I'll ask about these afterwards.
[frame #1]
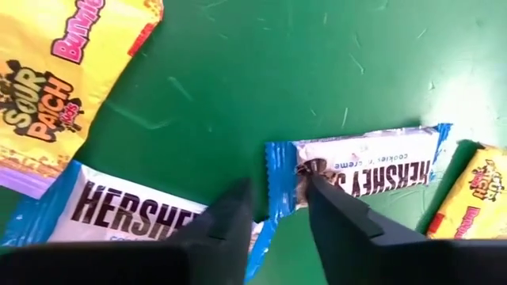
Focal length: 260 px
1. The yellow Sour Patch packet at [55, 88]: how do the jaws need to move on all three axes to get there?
0.064 m to the left, then 0.045 m up, then 0.027 m back
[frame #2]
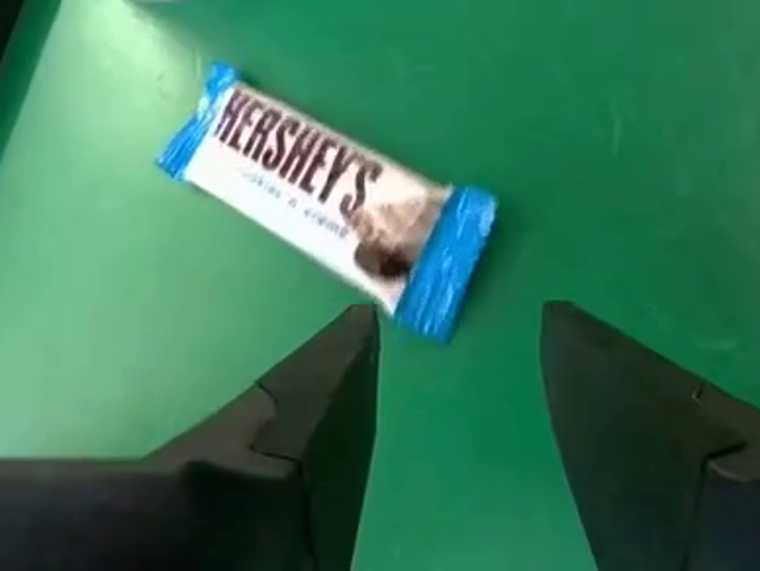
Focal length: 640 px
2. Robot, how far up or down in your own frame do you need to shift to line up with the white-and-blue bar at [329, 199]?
0.010 m up
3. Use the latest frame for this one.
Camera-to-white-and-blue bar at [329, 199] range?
Roughly 0.149 m
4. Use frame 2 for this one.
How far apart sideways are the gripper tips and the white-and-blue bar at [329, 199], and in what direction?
0.029 m to the left
